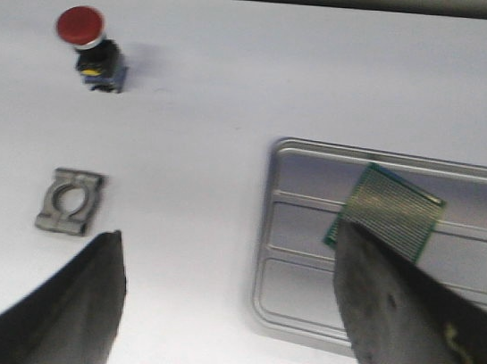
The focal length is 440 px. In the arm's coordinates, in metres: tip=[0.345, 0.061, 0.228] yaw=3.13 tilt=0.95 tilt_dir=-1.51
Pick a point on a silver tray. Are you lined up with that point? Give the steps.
Silver tray: pixel (314, 176)
Spot straight below the gripper: (264, 361)
Error right in the image ≈ 0.050 m
Error up in the image ≈ 0.129 m
Image right, in the arm's axes = (cos(yaw), sin(yaw)) = (cos(3.13), sin(3.13)) = (-1.000, 0.012)
Image up, in the arm's axes = (-sin(yaw), cos(yaw)) = (-0.012, -1.000)
Move = error right × image right + error up × image up = 0.050 × (-1.000, 0.012) + 0.129 × (-0.012, -1.000) = (-0.052, -0.128) m
Target = tip + move = (0.345, 0.061) + (-0.052, -0.128) = (0.293, -0.067) m
Length of the move = √((-0.052)² + (-0.128)²) = 0.138 m
Lined up (within 0.02 m)? 0.138 ≥ 0.02, so no
